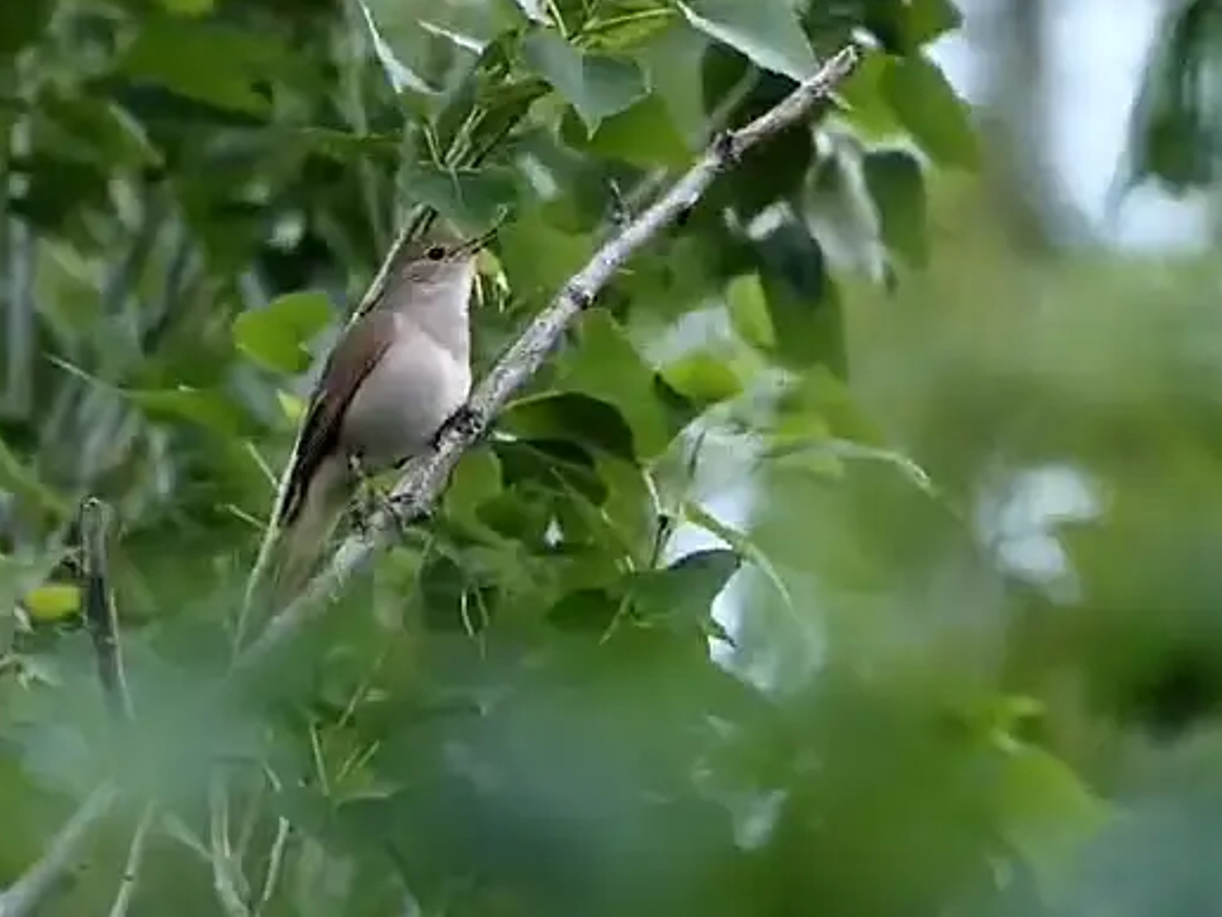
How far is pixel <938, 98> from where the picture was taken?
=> around 1.32 m
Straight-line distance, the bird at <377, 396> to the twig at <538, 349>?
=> around 0.40 m
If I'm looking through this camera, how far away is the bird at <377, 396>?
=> around 1.56 m
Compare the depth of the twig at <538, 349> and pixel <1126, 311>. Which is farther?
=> the twig at <538, 349>
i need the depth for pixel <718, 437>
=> around 1.29 m
